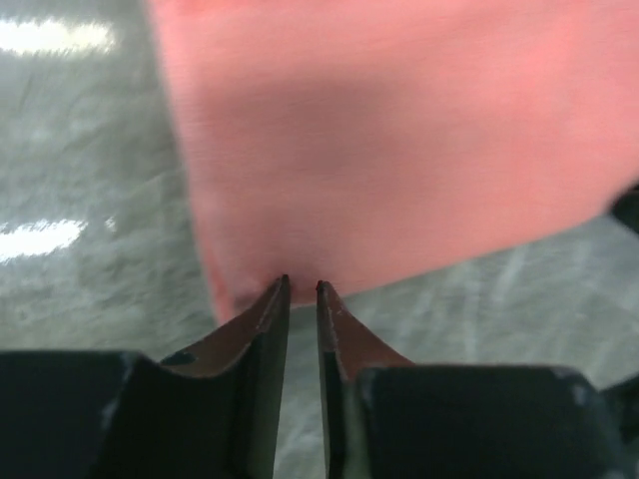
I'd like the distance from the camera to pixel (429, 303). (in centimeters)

20.0 cm.

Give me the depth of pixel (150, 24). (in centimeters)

12.0 cm.

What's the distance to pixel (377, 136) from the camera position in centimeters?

15.0 cm.

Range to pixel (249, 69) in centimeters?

12.7 cm.

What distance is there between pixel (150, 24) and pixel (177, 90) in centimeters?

2.0 cm.

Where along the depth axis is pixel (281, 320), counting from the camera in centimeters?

12.0 cm.

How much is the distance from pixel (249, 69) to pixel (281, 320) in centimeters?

8.1 cm.

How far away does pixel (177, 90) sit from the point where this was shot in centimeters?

12.6 cm.

